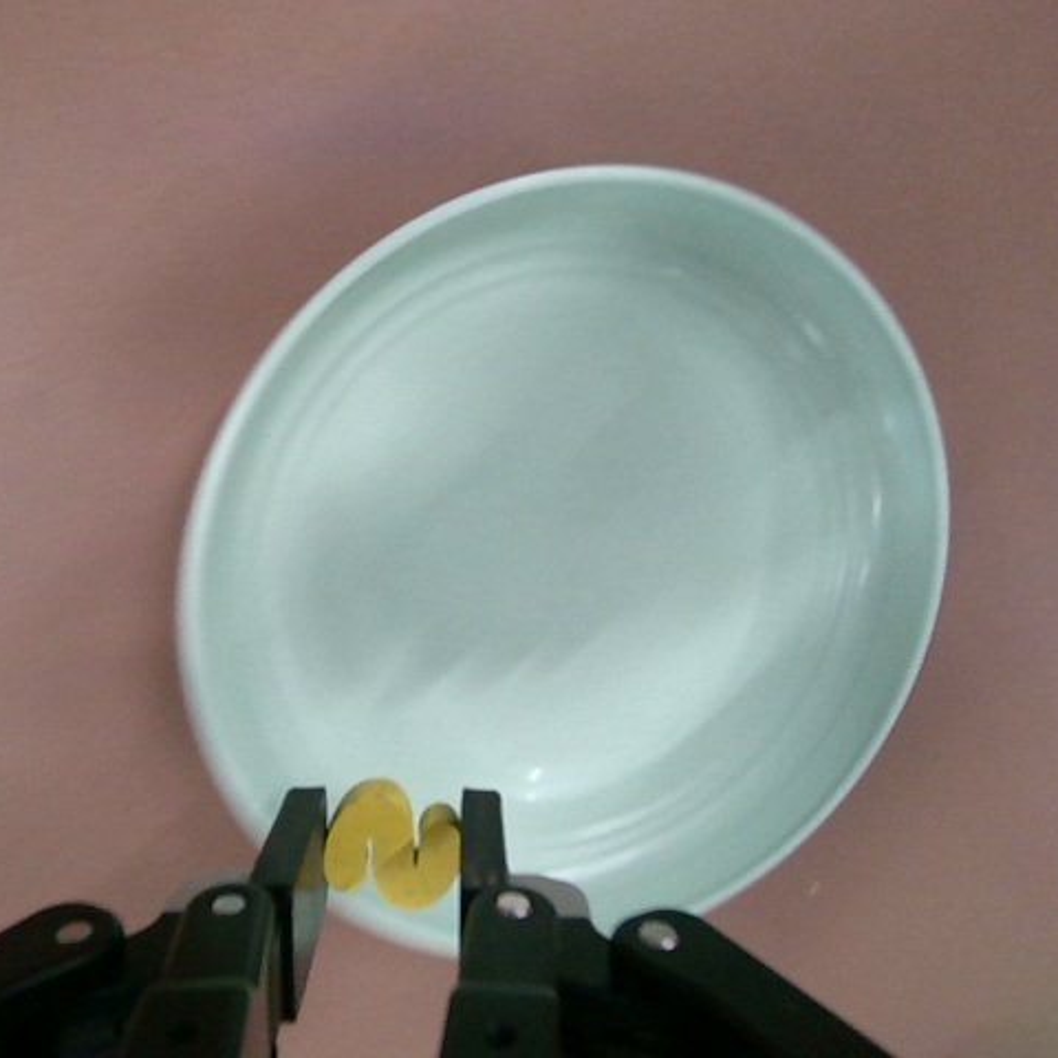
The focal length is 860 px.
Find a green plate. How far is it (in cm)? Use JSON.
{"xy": [627, 508], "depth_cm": 22.8}
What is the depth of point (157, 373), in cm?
19.4
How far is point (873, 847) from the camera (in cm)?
28.7
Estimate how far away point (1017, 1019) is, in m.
0.33
